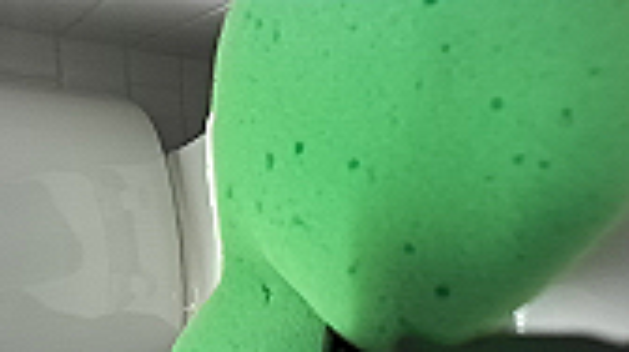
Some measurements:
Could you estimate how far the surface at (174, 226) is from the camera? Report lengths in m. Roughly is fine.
About 0.34 m.
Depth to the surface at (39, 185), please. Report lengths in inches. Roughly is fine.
About 11 in.
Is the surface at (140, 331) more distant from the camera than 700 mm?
No.
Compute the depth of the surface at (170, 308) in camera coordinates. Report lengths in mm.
About 332 mm.
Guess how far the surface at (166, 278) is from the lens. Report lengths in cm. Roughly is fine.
About 33 cm.
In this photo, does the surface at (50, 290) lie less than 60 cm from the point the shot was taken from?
Yes.
